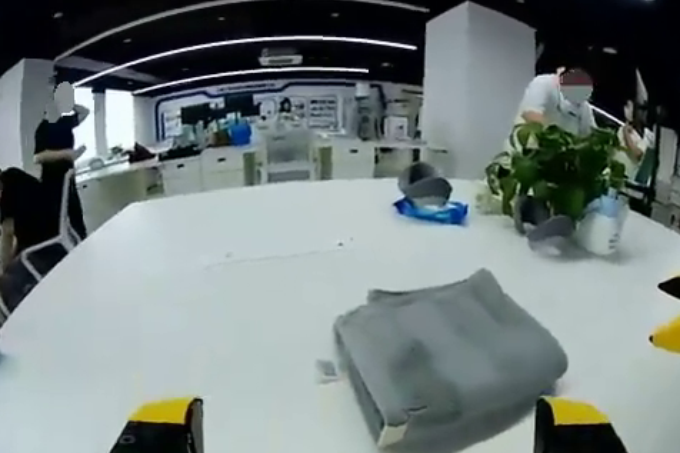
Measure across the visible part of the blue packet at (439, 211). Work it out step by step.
Real size: about 17.0 cm
Endpoints: (395, 208), (467, 214)
Size in the image = sqrt((467 - 395)^2 + (214 - 208)^2) = 72 px
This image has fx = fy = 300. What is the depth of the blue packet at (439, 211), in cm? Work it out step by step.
Depth = focal length * real size / size in the image = 300 * 17.0 / 72 = 70.8 cm
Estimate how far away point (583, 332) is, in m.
0.332
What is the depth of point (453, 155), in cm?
308.4
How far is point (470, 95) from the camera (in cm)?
274.2
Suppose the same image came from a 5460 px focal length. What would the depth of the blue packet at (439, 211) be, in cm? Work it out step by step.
Depth = focal length * real size / size in the image = 5460 * 17.0 / 72 = 1289.2 cm
